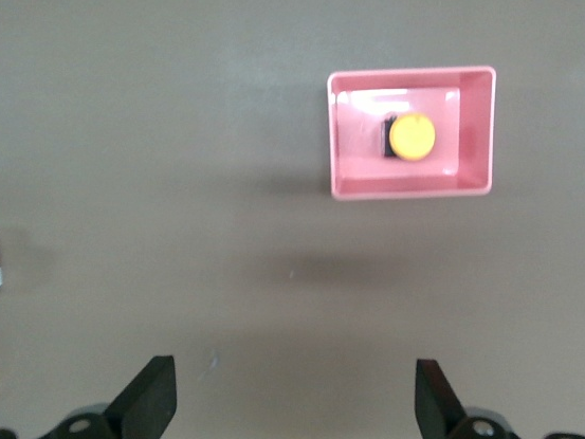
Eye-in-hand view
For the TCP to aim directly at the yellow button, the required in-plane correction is 9 cm right and 11 cm up.
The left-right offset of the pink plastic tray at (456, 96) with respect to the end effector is 15 cm right.
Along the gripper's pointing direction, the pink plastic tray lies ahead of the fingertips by 27 cm.
